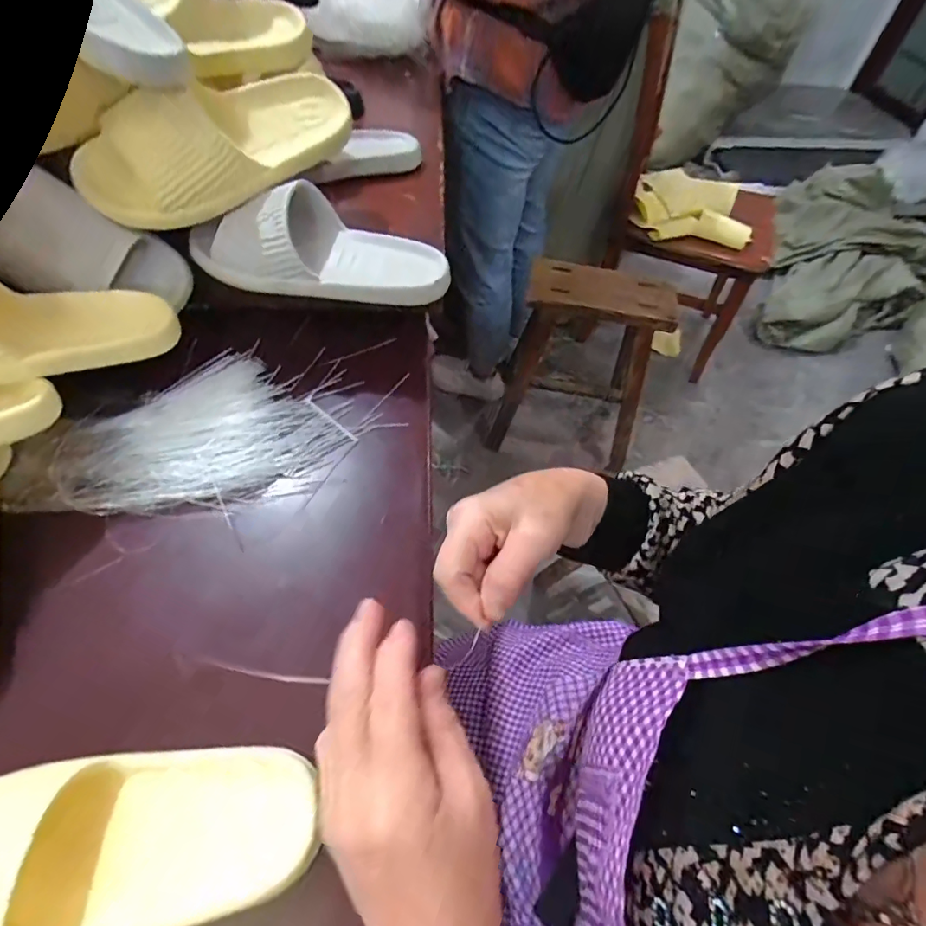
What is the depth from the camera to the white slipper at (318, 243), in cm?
49.6
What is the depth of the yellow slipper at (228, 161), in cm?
47.6
